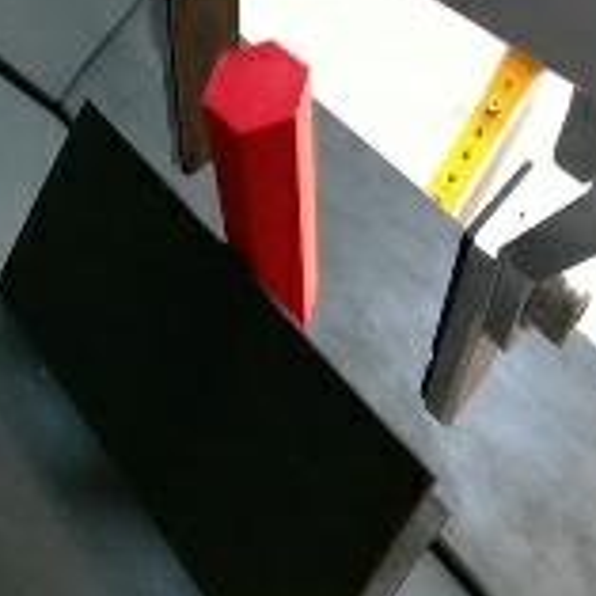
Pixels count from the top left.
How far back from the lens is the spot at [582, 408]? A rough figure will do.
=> 41 centimeters
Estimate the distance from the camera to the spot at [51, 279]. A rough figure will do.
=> 16 centimeters
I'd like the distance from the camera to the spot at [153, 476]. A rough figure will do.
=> 14 centimeters
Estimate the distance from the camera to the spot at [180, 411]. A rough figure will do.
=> 14 centimeters
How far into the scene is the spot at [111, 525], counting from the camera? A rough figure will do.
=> 12 centimeters
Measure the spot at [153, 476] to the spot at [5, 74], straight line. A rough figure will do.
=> 39 centimeters
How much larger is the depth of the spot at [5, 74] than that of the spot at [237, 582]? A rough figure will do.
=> 31 centimeters
